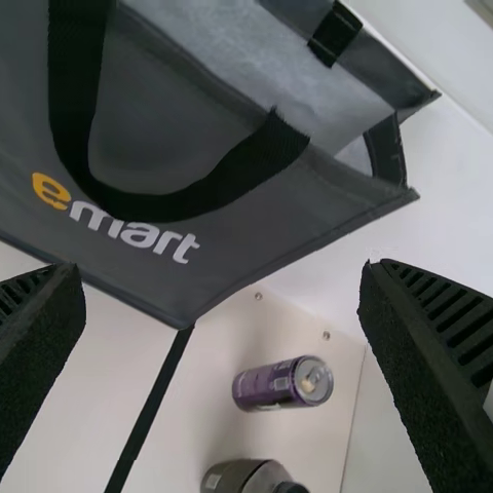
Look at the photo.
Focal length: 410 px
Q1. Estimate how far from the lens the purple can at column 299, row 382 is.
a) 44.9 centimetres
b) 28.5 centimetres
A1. a) 44.9 centimetres

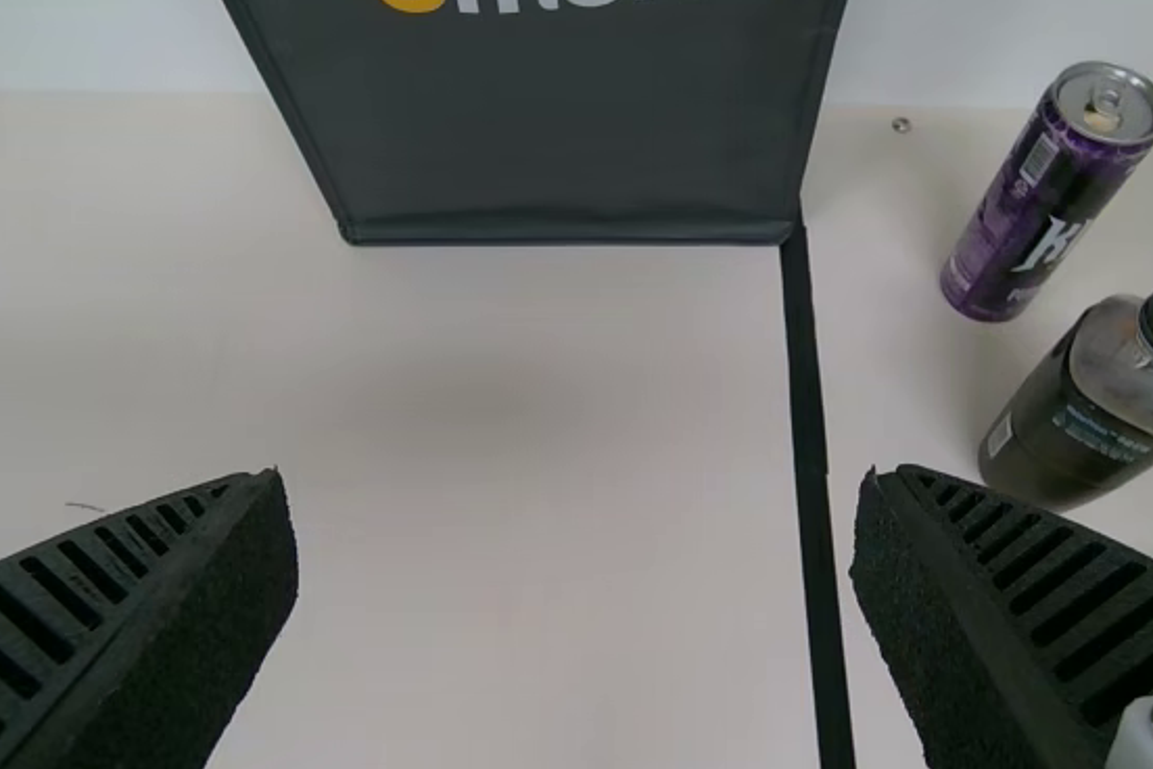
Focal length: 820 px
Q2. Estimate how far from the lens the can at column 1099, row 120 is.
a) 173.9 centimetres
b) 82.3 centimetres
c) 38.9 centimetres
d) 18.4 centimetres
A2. c) 38.9 centimetres

